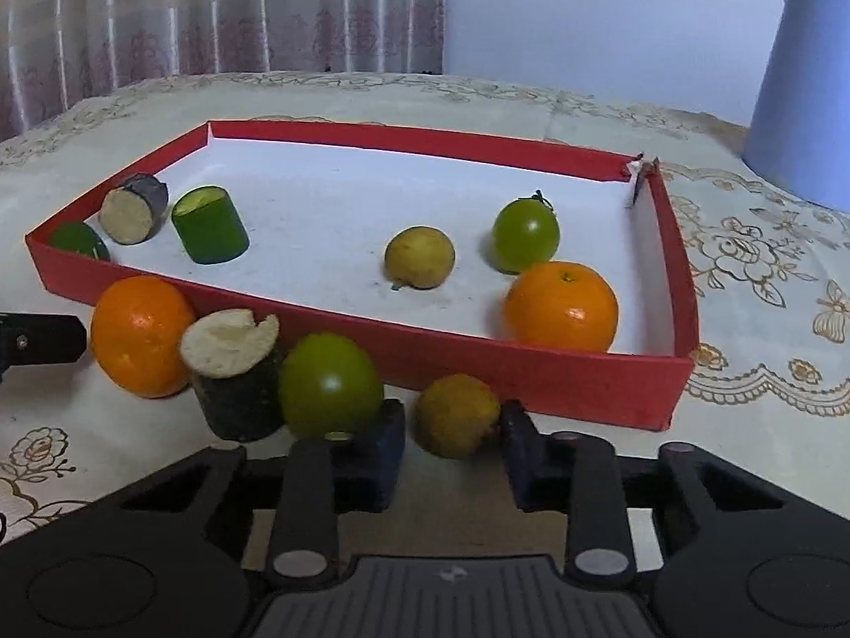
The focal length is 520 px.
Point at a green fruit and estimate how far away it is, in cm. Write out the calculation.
Location: (526, 234)
Opposite edges: (489, 250), (557, 218)
Size in the image = √((557 − 489)² + (250 − 218)²) = 75 px
True size ≈ 3.6 cm
Distance from the camera = focal length × true size / size in the image = 520 × 3.6 / 75 = 25.0 cm
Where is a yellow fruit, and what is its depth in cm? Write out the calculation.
Location: (419, 258)
Opposite edges: (385, 251), (454, 264)
Size in the image = √((454 − 385)² + (264 − 251)²) = 70 px
True size ≈ 3.1 cm
Distance from the camera = focal length × true size / size in the image = 520 × 3.1 / 70 = 23.0 cm
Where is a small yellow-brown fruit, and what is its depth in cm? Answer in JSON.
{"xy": [457, 413], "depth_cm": 15.0}
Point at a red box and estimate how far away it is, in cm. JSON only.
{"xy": [526, 368], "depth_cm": 16.1}
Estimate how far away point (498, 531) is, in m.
0.138
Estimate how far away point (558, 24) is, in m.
1.064
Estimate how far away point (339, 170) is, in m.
0.338
